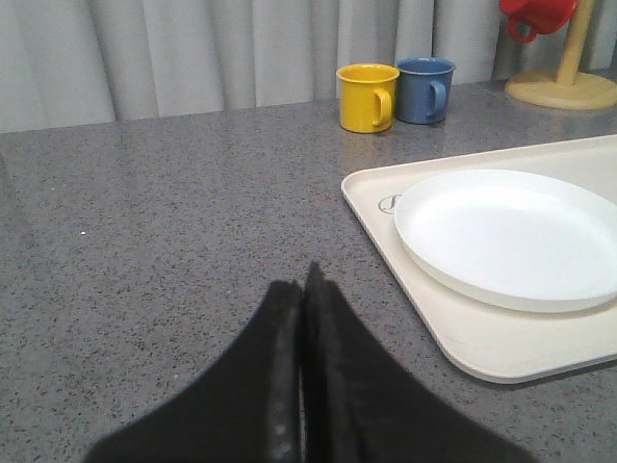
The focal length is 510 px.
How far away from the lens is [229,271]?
1.316ft

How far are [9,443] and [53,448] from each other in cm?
2.6

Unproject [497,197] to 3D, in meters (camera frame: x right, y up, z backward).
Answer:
(0.175, 0.032, -0.474)

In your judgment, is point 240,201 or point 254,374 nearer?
point 254,374

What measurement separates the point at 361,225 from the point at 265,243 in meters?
0.09

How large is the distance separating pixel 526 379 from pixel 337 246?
0.580 feet

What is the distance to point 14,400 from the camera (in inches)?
12.01

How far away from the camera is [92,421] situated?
0.956 ft

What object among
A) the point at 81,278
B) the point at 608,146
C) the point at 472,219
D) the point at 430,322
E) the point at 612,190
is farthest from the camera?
the point at 608,146

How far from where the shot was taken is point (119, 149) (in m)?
0.61

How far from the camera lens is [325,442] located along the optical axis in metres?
0.08

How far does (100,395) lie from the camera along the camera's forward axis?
30.5cm

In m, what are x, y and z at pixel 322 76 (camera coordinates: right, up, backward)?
(0.020, 0.228, -0.738)

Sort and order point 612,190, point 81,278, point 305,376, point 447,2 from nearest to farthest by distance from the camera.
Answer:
point 305,376
point 81,278
point 612,190
point 447,2

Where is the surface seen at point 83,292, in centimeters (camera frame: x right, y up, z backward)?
(-16.7, -4.5, -38.5)

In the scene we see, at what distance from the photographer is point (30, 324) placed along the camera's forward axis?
358 mm

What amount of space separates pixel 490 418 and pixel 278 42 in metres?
0.56

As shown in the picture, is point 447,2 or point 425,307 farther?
point 447,2

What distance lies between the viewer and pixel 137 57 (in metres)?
0.67

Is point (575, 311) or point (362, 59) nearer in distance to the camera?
point (575, 311)

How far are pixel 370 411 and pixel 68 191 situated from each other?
52.4 centimetres

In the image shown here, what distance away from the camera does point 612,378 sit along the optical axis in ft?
1.00

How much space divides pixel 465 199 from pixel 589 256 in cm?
11.6
